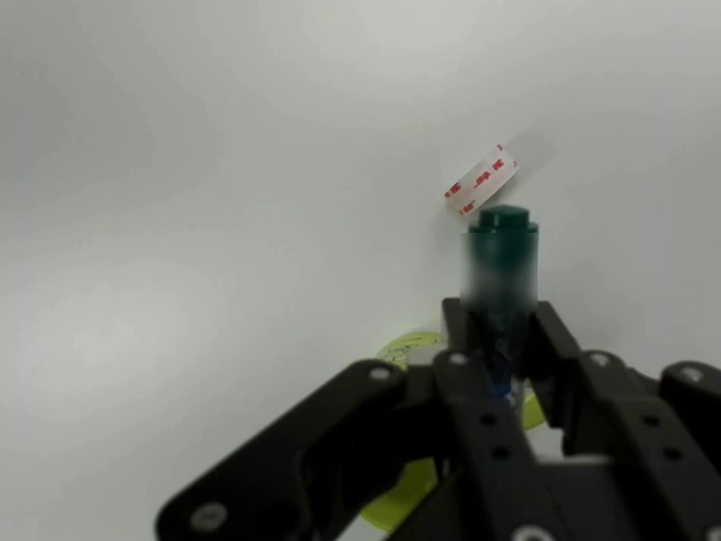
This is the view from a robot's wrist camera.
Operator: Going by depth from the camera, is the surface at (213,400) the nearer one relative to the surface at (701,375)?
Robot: no
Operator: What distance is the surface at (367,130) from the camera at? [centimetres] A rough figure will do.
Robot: 35
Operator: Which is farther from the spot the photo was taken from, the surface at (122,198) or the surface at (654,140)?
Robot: surface at (122,198)
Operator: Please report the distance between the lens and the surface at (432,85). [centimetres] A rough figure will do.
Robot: 34
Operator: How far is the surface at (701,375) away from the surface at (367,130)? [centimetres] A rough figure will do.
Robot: 27
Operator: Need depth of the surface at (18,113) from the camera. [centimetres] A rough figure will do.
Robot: 38
